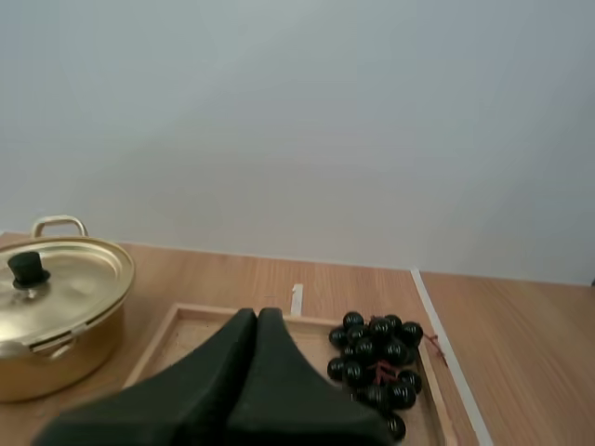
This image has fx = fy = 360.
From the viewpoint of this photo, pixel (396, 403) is 13.0 in away.
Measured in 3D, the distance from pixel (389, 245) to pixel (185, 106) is 13.7 in.
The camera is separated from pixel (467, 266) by 22.6 in.
